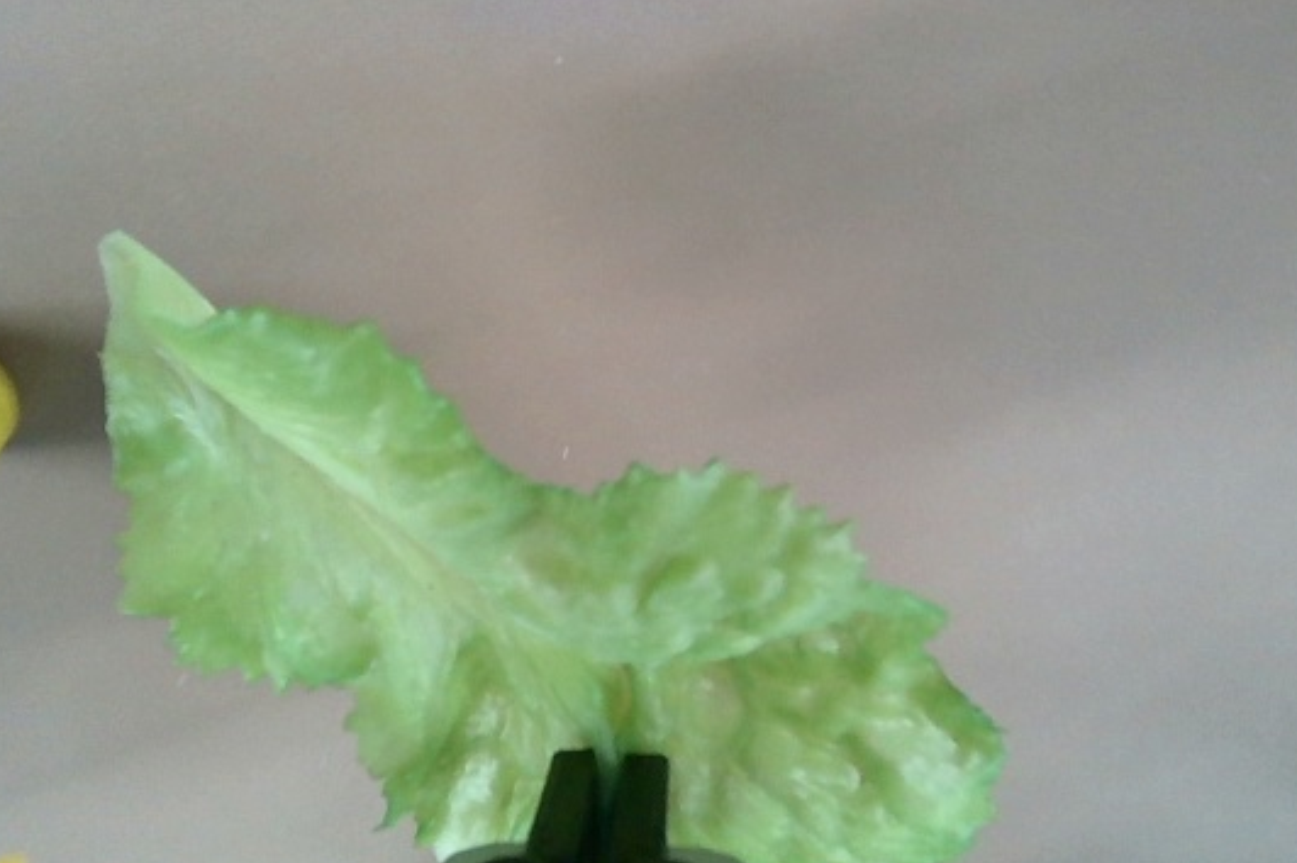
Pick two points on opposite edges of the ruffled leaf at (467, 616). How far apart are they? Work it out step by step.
Physical size ~ 15.3 cm
Opposite edges: (114, 479), (989, 819)
Size in pixels = sqrt((989 - 114)**2 + (819 - 479)**2) = 939 px
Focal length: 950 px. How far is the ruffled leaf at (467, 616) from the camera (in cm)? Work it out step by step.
Depth = focal length * physical size / size in pixels = 950 * 15.3 / 939 = 15.5 cm
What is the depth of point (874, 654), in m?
0.16
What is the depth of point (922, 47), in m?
0.27
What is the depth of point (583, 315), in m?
0.30
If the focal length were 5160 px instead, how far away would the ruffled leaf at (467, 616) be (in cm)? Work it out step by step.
Depth = focal length * physical size / size in pixels = 5160 * 15.3 / 939 = 84.1 cm
